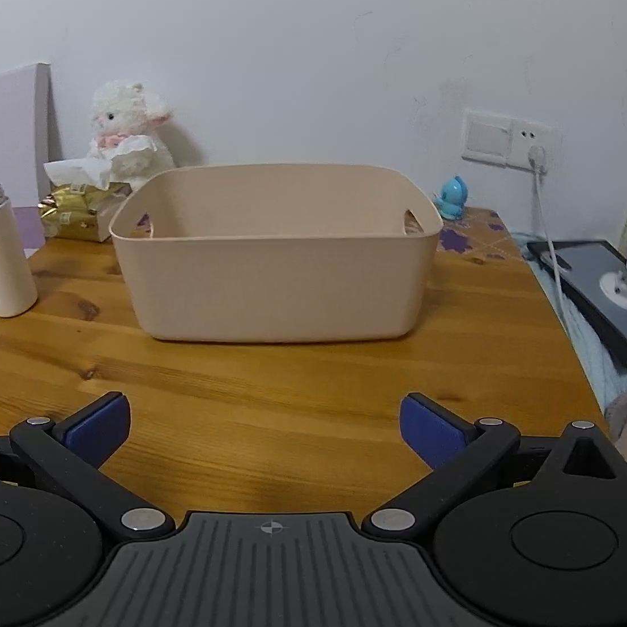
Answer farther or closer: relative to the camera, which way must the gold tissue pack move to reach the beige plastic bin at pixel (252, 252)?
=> closer
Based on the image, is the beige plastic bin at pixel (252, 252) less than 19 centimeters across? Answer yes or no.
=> no
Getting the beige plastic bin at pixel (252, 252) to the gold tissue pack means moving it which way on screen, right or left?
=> left
